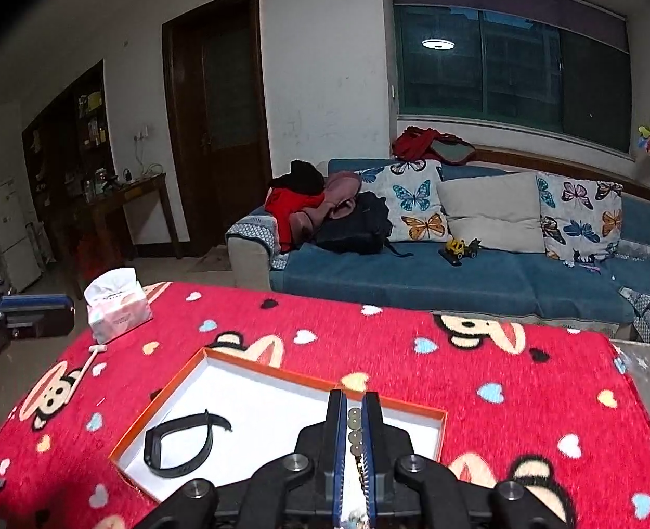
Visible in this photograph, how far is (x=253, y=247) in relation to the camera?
1.375m

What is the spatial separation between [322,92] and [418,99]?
0.893 meters

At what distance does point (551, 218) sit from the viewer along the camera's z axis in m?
1.397

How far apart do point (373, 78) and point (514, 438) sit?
1961mm

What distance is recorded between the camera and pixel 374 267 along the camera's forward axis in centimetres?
135.6

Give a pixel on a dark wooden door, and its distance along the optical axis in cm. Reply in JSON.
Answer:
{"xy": [213, 122], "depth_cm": 232.9}

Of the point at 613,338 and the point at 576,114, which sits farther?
the point at 576,114

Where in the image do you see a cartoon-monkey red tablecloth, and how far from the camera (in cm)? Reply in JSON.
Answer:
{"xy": [507, 369], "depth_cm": 33.5}

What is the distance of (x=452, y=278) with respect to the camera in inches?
48.41

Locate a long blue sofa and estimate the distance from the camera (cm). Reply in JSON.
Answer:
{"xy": [481, 276], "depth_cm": 122.9}

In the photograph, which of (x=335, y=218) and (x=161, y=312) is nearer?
(x=161, y=312)

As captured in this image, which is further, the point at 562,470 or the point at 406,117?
the point at 406,117

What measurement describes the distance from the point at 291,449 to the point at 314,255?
1.207m

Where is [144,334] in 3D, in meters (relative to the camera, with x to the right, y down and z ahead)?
(-0.315, 0.108, 0.480)

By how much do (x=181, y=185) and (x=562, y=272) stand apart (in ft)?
8.714

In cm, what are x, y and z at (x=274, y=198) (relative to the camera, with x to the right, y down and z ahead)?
(-25.0, -33.0, 154.6)

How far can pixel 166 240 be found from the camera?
270.3cm

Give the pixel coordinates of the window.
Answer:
(511, 78)

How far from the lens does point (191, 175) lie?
94.93 inches

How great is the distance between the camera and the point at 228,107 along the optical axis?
7.380 ft

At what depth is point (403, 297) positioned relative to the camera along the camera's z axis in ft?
3.969
